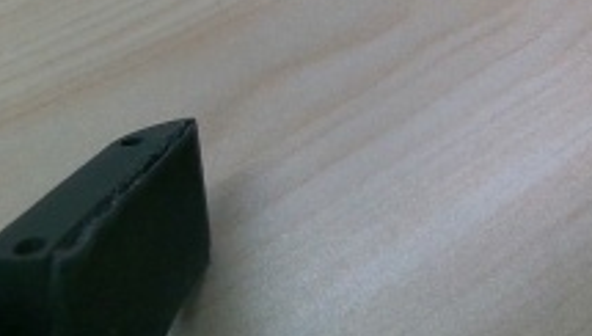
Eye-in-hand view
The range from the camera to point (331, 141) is 11.5 cm.
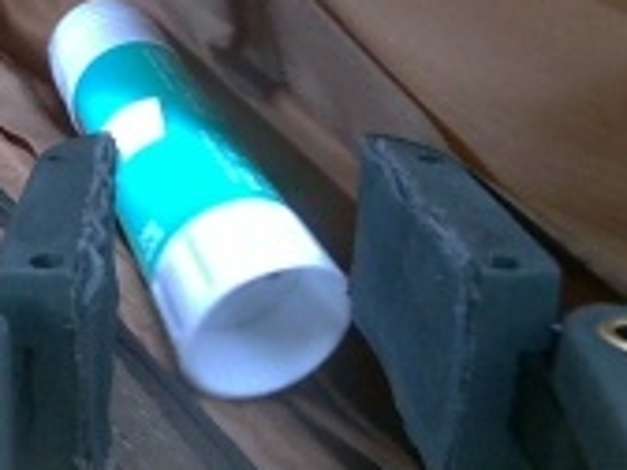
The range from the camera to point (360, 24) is 11.9 cm.
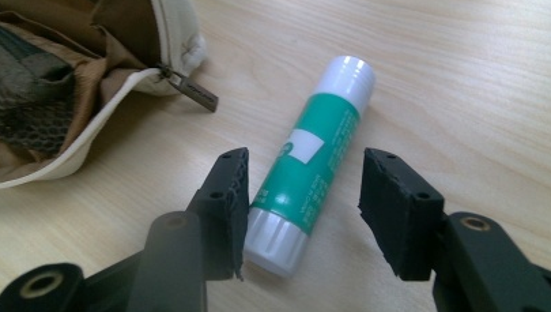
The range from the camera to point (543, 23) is 17.9 cm.
